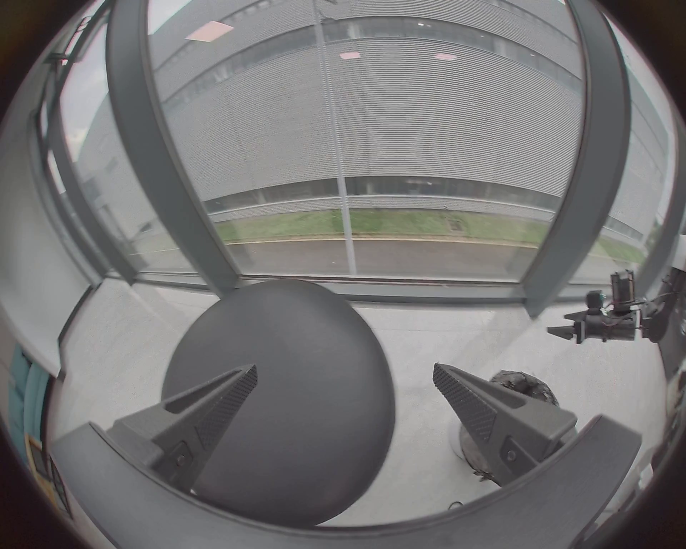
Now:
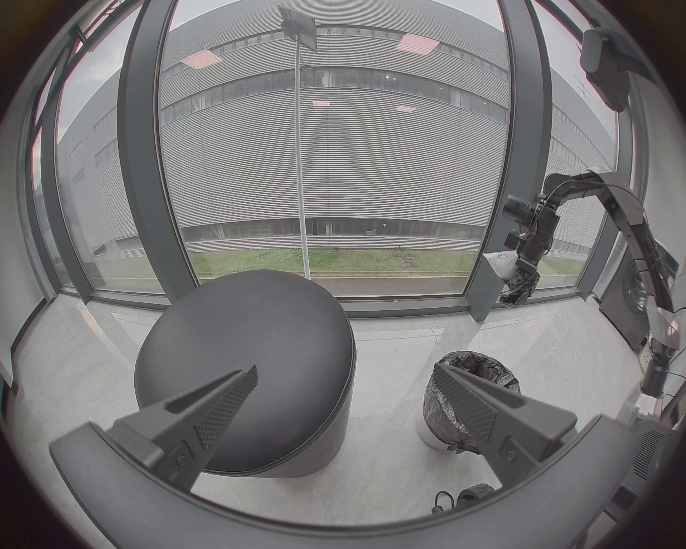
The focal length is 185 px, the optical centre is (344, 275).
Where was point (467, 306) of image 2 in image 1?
[523, 298]
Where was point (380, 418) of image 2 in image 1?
[413, 419]
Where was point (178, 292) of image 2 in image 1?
[212, 274]
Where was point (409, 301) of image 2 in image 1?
[460, 286]
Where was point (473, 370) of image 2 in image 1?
[521, 390]
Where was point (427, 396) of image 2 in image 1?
hidden
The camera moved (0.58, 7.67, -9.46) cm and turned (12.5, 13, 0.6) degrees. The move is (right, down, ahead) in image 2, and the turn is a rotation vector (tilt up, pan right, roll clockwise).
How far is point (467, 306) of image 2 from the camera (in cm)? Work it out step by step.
Same point in image 1: (523, 298)
Lens distortion: too large to triangulate
Depth by eye ≈ 82.7 cm
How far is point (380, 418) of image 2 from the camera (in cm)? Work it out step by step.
Same point in image 1: (413, 419)
Lens distortion: too large to triangulate
Depth by eye ≈ 46.5 cm
